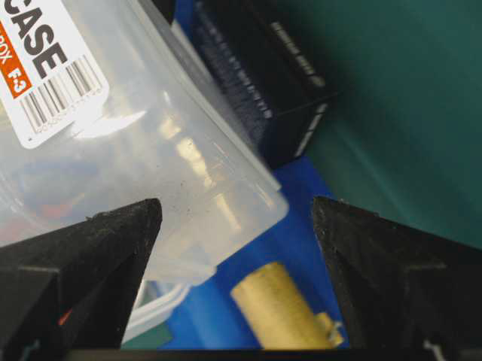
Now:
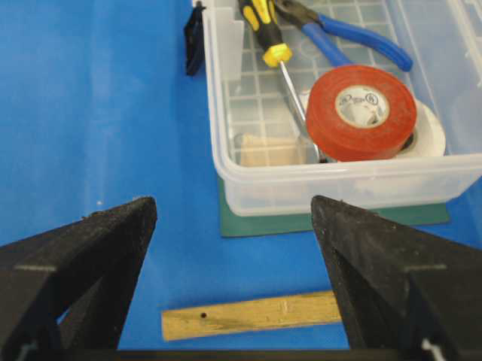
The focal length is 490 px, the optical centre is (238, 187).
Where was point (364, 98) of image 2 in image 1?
hidden
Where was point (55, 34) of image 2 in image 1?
out of view
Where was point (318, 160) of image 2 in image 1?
hidden
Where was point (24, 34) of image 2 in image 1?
out of view
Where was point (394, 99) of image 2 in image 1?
hidden
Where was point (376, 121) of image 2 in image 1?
hidden
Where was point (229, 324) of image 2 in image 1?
out of view
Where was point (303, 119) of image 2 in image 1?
hidden
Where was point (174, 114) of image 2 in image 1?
out of view
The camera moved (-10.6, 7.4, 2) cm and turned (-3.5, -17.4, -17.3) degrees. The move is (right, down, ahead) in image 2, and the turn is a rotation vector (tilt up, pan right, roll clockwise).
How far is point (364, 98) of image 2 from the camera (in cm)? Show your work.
Same point in image 1: hidden, so can't triangulate
Depth ≈ 34.7 cm
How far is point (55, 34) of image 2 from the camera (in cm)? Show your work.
Same point in image 1: out of view, so can't triangulate
Depth ≈ 42.6 cm
